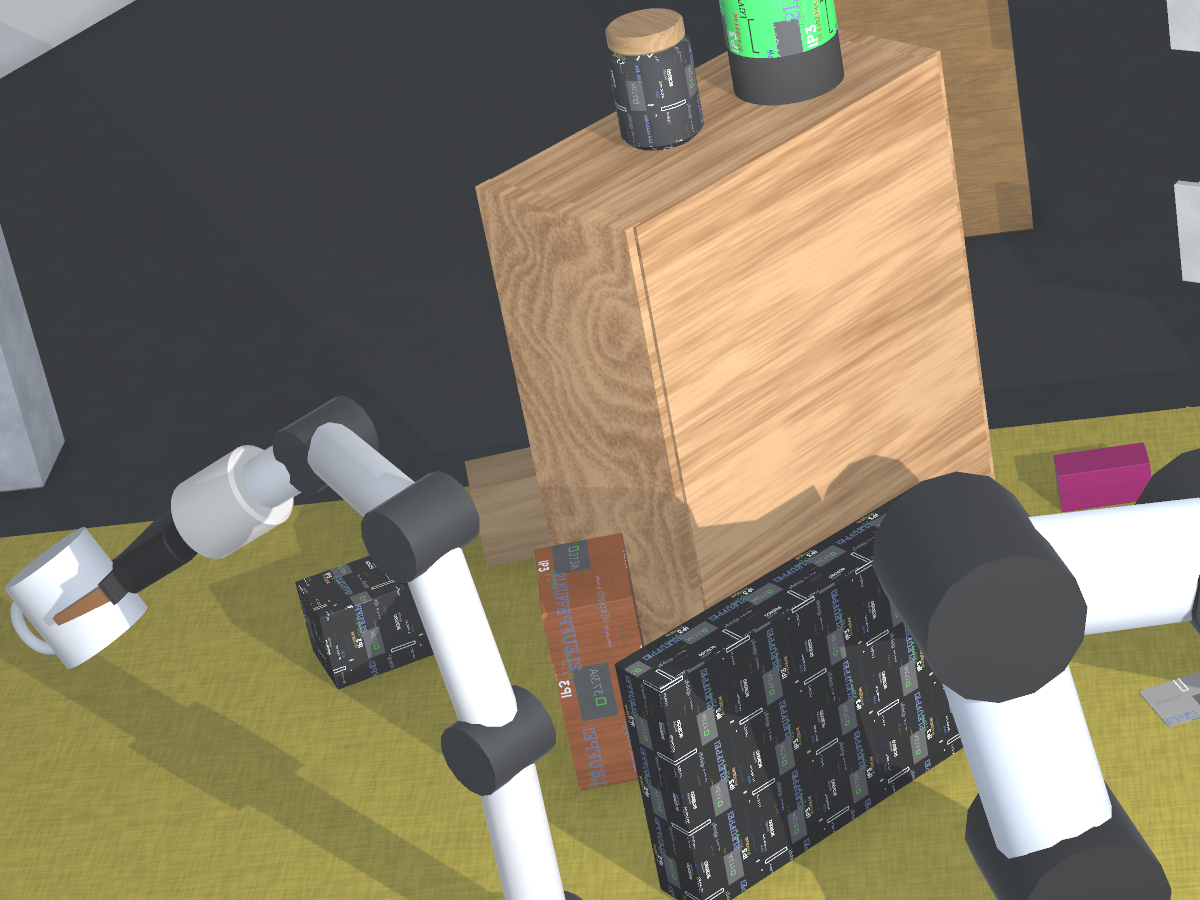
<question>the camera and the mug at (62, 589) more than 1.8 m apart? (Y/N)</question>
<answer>Y</answer>
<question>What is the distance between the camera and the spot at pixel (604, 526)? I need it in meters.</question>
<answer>Around 2.43 m.</answer>
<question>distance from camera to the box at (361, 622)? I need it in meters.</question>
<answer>It's 2.52 m away.</answer>
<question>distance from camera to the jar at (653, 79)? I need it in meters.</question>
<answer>Depth: 2.31 m.</answer>
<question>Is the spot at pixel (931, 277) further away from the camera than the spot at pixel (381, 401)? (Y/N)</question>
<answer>N</answer>
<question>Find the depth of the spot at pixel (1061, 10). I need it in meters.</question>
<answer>Close to 5.41 m.</answer>
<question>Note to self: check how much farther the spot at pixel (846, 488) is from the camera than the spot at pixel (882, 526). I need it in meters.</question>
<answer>It's 0.55 m farther away.</answer>
